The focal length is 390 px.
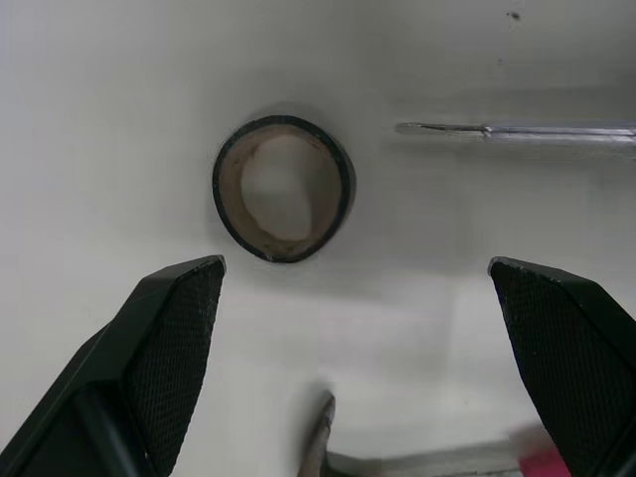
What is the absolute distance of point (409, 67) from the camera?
0.109m

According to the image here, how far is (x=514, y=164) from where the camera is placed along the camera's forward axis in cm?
10.8

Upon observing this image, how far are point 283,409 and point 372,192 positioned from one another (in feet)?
0.276

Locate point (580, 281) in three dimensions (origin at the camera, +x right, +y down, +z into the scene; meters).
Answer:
(0.051, 0.009, 0.075)

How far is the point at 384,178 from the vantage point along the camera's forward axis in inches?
4.58

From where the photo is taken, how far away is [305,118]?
118mm

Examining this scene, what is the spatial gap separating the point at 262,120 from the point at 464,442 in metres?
0.123

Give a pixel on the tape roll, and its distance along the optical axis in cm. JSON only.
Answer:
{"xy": [284, 188], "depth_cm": 12.4}

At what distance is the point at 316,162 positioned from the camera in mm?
119

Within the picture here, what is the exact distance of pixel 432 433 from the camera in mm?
132

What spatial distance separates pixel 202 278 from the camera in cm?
8.8

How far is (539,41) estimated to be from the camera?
10.2cm

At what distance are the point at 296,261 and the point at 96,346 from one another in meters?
0.071

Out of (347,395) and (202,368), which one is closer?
(202,368)

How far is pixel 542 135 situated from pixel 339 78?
5.8 cm

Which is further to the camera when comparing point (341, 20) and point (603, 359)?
point (341, 20)

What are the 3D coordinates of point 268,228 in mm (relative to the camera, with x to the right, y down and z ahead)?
(-16, -2, 126)

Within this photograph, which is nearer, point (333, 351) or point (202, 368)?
point (202, 368)
